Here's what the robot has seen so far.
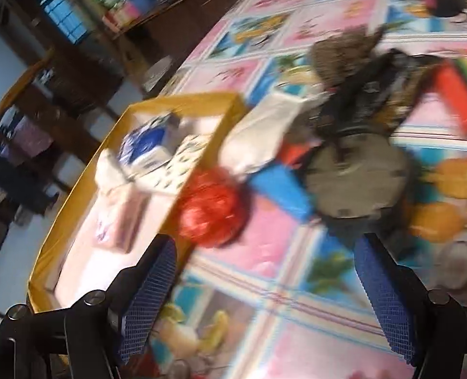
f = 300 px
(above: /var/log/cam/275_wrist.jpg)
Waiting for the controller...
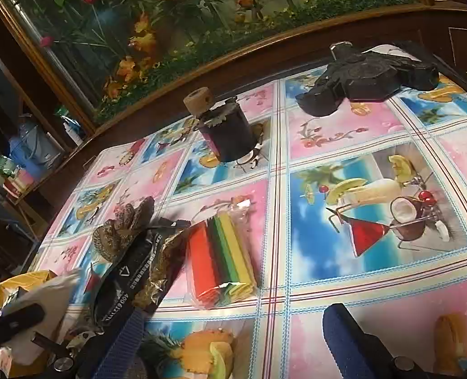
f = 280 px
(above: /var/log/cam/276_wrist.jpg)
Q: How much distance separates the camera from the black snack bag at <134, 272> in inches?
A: 8.6 inches
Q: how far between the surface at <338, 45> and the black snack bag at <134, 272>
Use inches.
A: 19.0 inches
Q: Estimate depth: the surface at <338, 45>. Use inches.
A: 17.1 inches
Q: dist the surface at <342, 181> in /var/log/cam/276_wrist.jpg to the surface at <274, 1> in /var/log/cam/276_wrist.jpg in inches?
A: 43.9 inches
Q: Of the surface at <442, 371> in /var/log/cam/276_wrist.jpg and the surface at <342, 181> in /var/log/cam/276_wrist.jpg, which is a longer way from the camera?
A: the surface at <342, 181> in /var/log/cam/276_wrist.jpg
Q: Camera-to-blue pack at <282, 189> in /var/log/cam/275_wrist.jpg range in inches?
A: 8.5 inches
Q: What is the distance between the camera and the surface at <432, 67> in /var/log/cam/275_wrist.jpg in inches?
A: 7.1 inches
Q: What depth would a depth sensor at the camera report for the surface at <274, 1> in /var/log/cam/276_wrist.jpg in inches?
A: 39.1 inches
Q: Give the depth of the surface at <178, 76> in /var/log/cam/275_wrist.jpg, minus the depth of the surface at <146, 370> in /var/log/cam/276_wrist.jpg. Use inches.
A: 13.0 inches
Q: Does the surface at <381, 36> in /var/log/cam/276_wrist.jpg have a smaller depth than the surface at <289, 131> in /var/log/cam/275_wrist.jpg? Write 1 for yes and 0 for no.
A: 0
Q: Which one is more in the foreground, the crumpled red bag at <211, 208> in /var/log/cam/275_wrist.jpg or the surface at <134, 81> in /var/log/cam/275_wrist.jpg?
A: the crumpled red bag at <211, 208> in /var/log/cam/275_wrist.jpg
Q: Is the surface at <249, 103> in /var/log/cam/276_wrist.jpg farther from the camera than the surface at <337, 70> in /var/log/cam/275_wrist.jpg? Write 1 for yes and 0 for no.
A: 1
